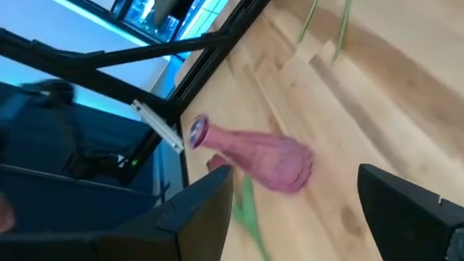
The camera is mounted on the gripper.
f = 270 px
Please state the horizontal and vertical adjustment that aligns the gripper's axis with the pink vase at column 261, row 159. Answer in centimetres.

2.4 cm left, 8.0 cm down

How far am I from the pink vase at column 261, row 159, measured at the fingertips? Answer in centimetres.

roughly 18.9 cm

